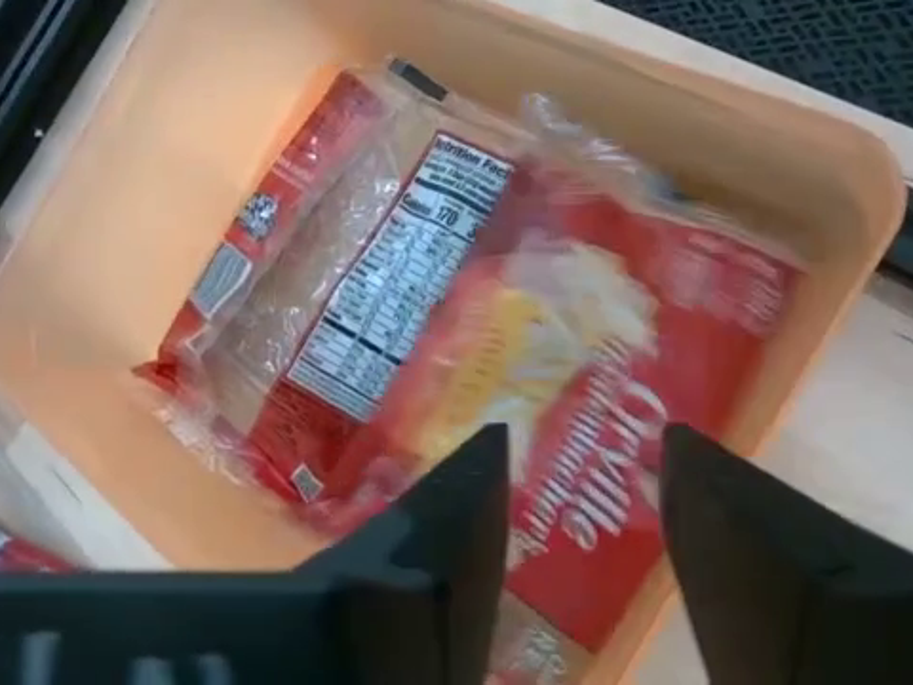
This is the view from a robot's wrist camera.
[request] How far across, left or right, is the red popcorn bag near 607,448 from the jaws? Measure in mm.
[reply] right by 15
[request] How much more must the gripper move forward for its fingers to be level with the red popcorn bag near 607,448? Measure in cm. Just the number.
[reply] 7.3
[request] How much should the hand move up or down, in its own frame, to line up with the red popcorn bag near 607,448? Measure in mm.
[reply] down by 42
